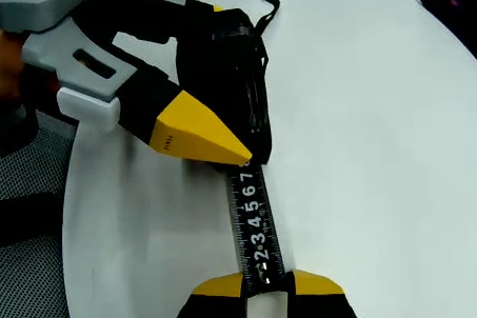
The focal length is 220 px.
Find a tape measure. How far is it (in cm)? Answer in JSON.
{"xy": [255, 231], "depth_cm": 11.6}
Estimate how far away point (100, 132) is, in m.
0.19
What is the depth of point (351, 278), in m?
0.12
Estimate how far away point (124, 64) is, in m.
0.08
